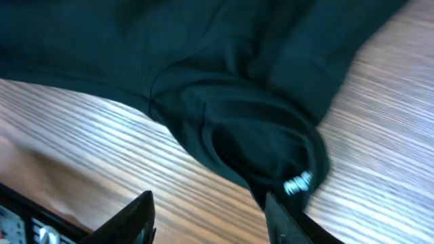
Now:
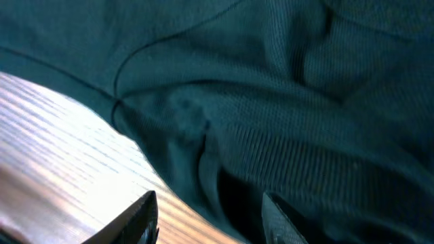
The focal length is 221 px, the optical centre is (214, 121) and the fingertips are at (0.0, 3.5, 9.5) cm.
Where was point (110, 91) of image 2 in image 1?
[147, 95]
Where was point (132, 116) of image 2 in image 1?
[161, 108]
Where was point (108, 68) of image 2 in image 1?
[146, 82]
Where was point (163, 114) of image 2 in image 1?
[179, 104]
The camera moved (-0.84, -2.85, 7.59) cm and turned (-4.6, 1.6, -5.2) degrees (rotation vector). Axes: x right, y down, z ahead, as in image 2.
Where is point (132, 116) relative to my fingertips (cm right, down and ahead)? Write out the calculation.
Same point in image 1: (161, 108)
Lens distortion: small
Corrected for the turn = (161, 108) rotated by (4.6, -1.6, 5.2) degrees = (156, 85)
Shift in y = 85 - 116 = -31 px
Pixels from centre = 85 - 121 = -36 px
Depth = (focal length * move down - pixels from centre * move ahead) / shift = (221 * (-2.85) - (-36) * 7.59) / (-31) = (-629.85 - (-273.24)) / (-31) = -356.61 / (-31) = 11.5 cm
Right of the camera = (x - centre x) * depth / focal length = (132 - 214) * 11.5 / 221 = -4.3 cm
Down from the camera = (y - centre y) * depth / focal length = (116 - 121) * 11.5 / 221 = -0.3 cm
From the fingertips = (right, down, depth) - fingertips = (-4.3, -0.3, 11.5) - (0.0, 3.5, 9.5) = (-4.3, -3.8, 2.0) cm
Between the fingers? no
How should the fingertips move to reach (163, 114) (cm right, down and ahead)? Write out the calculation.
Same point in image 1: (179, 104)
Lens distortion: small
Corrected for the turn = (179, 104) rotated by (4.6, -1.6, 5.2) degrees = (175, 82)
Shift in y = 82 - 114 = -32 px
Pixels from centre = 82 - 121 = -39 px
Depth = (focal length * move down - pixels from centre * move ahead) / shift = (221 * (-2.85) - (-39) * 7.59) / (-32) = (-629.85 - (-296.01)) / (-32) = -333.84 / (-32) = 10.4 cm
Right of the camera = (x - centre x) * depth / focal length = (163 - 214) * 10.4 / 221 = -2.4 cm
Down from the camera = (y - centre y) * depth / focal length = (114 - 121) * 10.4 / 221 = -0.3 cm
From the fingertips = (right, down, depth) - fingertips = (-2.4, -0.3, 10.4) - (0.0, 3.5, 9.5) = (-2.4, -3.8, 0.9) cm
Between the fingers? no
